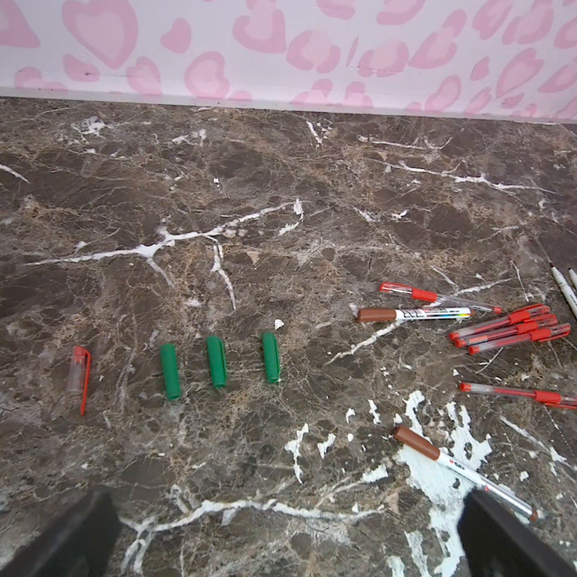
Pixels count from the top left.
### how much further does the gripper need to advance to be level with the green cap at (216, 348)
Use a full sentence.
The forward distance from the fingertips along the gripper's axis to the green cap at (216, 348) is 20.6cm.

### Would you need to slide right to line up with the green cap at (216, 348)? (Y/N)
N

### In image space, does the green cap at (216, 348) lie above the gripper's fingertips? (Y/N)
Y.

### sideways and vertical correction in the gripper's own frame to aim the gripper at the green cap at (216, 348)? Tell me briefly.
It's 5.5cm left and 8.9cm down.

